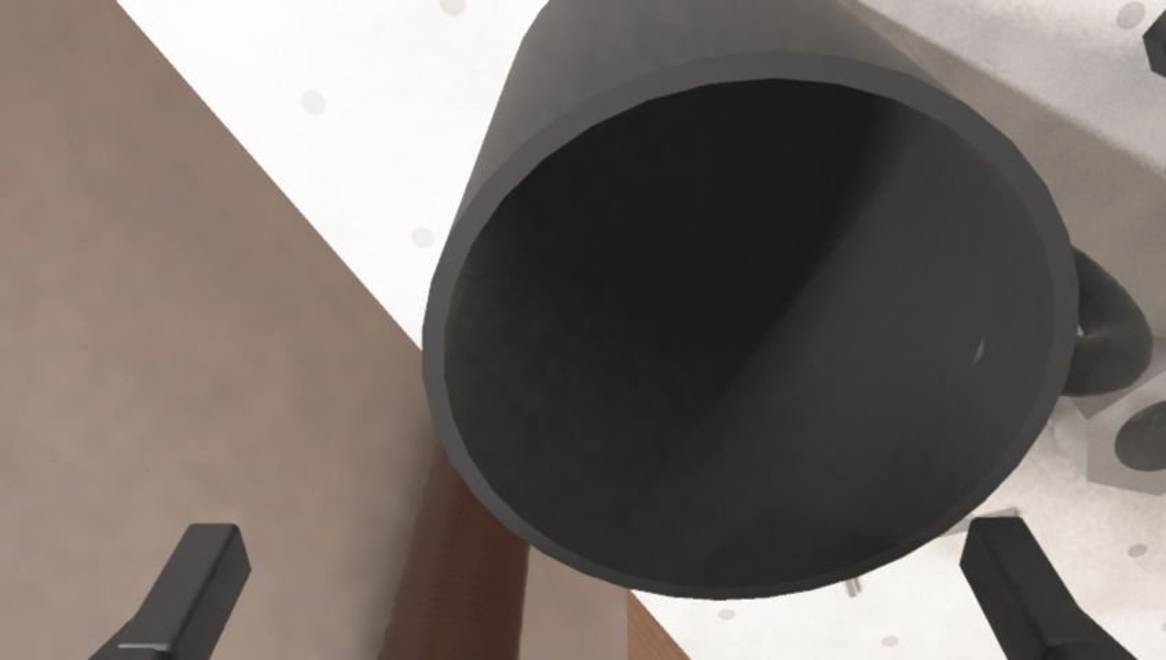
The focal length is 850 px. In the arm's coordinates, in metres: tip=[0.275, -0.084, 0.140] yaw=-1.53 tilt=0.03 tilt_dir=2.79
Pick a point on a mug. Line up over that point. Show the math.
Mug: at (750, 300)
Where the gripper would land: (603, 223)
Offset right in the image ≈ 0.036 m
Offset up in the image ≈ -0.014 m
Image right, in the arm's axes = (cos(yaw), sin(yaw)) = (cos(-1.53), sin(-1.53)) = (0.041, -0.999)
Image up, in the arm's axes = (-sin(yaw), cos(yaw)) = (0.999, 0.041)
Move = offset right · image right + offset up · image up = 0.036 · (0.041, -0.999) + (-0.014) · (0.999, 0.041) = (-0.013, -0.037) m
Goal = tip + move = (0.275, -0.084) + (-0.013, -0.037) = (0.262, -0.121) m
Length of the move = √((-0.013)² + (-0.037)²) = 0.039 m
Already lined up (within 0.02 m)? 0.039 ≥ 0.02, so no
